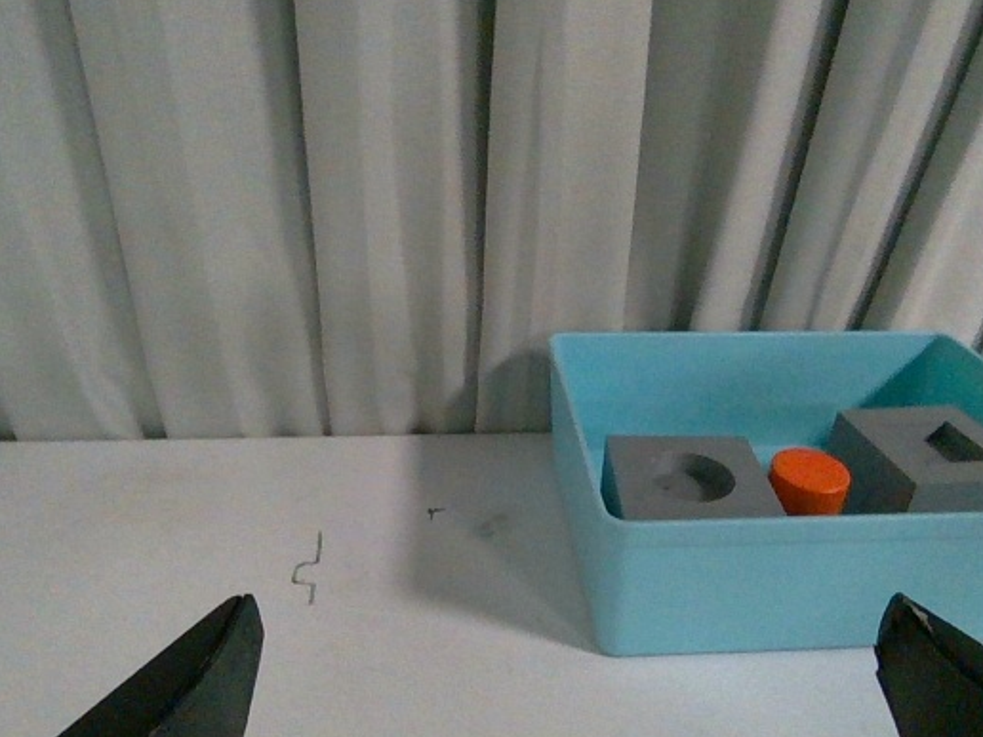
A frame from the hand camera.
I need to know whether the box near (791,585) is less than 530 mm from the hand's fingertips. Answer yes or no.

yes

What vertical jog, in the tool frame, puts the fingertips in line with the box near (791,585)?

down 196 mm

